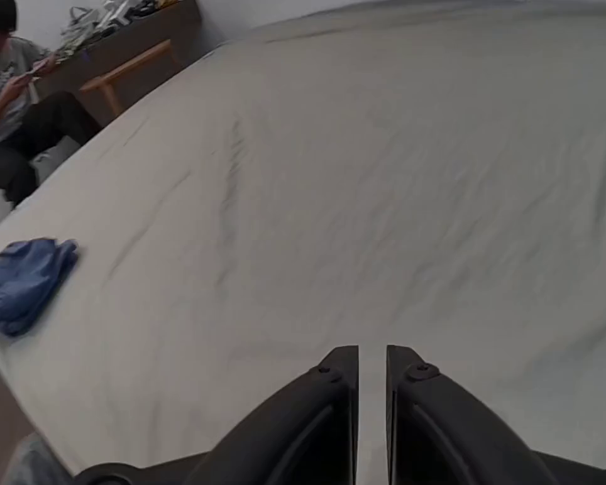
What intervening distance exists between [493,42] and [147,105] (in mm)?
966

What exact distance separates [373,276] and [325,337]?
0.234ft

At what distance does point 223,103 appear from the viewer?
2.489ft

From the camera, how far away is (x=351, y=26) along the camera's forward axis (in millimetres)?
968

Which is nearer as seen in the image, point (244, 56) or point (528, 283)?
point (528, 283)

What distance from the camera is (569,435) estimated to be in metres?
0.171

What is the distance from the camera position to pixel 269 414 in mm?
79

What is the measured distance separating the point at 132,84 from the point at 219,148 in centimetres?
99.5

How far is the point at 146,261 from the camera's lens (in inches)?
17.26

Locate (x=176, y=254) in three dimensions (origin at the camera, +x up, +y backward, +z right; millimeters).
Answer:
(-17, -427, -156)

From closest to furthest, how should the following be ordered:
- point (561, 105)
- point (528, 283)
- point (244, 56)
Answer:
point (528, 283), point (561, 105), point (244, 56)

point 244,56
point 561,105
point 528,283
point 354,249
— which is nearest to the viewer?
point 528,283

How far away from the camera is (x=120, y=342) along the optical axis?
0.357 metres

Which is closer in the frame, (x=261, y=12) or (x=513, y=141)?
(x=513, y=141)

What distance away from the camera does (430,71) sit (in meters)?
0.581

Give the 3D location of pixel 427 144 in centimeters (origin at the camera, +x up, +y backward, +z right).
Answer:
(12.5, -42.5, 15.8)

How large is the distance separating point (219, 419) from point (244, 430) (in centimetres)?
22.7

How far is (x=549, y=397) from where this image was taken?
0.193 meters

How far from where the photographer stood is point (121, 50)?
122.9 cm

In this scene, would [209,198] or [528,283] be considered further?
[209,198]

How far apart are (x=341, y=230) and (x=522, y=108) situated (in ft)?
1.075

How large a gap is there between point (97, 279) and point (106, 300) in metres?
0.055

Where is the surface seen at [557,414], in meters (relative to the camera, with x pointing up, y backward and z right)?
(-0.125, -0.183, 0.164)
